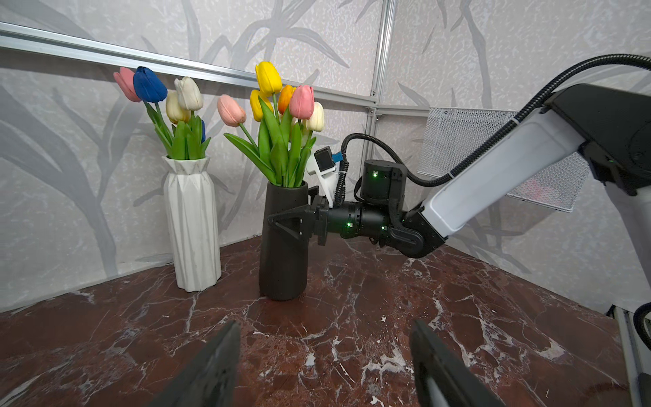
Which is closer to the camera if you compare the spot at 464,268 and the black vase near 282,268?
The black vase near 282,268.
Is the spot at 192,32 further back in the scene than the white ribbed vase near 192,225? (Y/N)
Y.
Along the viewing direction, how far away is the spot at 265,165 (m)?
Approximately 0.369 m.
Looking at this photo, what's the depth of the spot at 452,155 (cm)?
Approximately 69.3 cm.
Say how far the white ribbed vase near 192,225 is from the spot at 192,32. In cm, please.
Approximately 37.2 cm.
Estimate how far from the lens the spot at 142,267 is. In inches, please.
Approximately 20.5 in.
